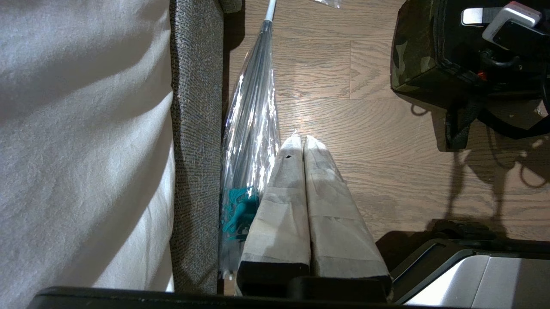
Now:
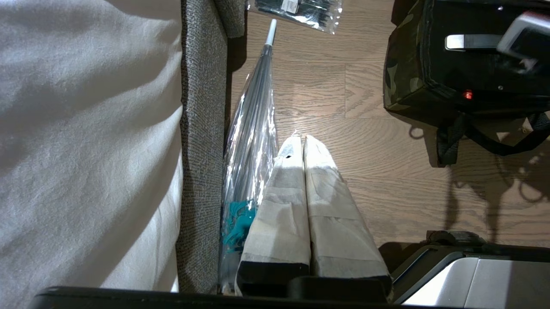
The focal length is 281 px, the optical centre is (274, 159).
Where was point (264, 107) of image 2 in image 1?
[264, 88]
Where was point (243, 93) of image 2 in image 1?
[242, 74]
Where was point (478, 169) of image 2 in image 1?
[488, 153]
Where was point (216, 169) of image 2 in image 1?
[213, 156]
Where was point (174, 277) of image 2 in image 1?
[169, 276]
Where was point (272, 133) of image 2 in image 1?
[273, 116]
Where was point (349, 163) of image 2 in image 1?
[354, 147]
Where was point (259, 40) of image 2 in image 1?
[258, 15]
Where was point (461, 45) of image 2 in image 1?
[479, 20]
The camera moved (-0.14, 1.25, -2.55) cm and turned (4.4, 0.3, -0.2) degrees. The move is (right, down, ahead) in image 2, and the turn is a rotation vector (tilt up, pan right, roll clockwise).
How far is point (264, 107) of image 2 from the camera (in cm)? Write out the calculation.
In image 1: (264, 88)
Lens distortion: small
With the camera's turn undone = (264, 88) rotated by (-4.4, -0.3, 0.2) degrees = (263, 111)
Disparity in y = 111 - 107 = 4 px, too small to triangulate
Depth by eye ≈ 62.9 cm
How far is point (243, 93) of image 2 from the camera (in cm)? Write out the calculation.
In image 1: (242, 74)
Lens distortion: small
With the camera's turn undone = (242, 74) rotated by (-4.4, -0.3, 0.2) degrees = (241, 97)
Disparity in y = 97 - 93 = 4 px, too small to triangulate
Depth by eye ≈ 64.6 cm
